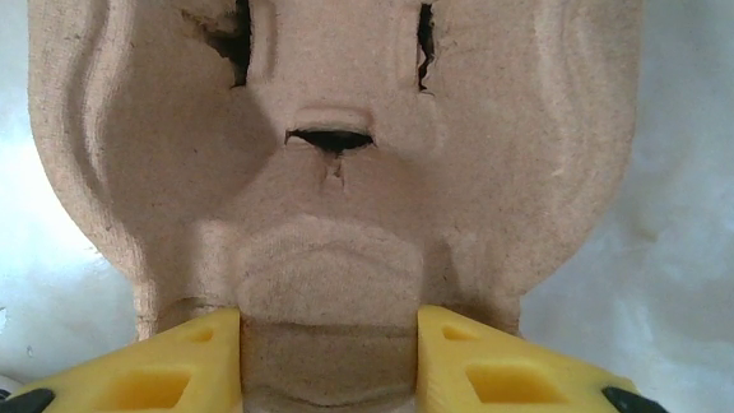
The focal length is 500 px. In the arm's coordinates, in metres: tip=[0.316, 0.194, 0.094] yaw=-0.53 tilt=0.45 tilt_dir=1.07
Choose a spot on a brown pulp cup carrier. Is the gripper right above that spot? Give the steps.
Brown pulp cup carrier: pixel (333, 82)
Where the gripper would land: (329, 335)
Offset right in the picture ≈ 0.001 m
Offset up in the picture ≈ 0.052 m
Picture right, in the arm's axes = (cos(yaw), sin(yaw)) = (cos(-0.53), sin(-0.53)) = (0.863, -0.506)
Picture up, in the arm's axes = (-sin(yaw), cos(yaw)) = (0.506, 0.863)
Move = offset right × picture right + offset up × picture up = 0.001 × (0.863, -0.506) + 0.052 × (0.506, 0.863) = (0.027, 0.044) m
New position = tip + move = (0.316, 0.194) + (0.027, 0.044) = (0.343, 0.238) m
Distance to move = √(0.027² + 0.044²) = 0.052 m
Lined up (within 0.02 m)? 0.052 ≥ 0.02, so no
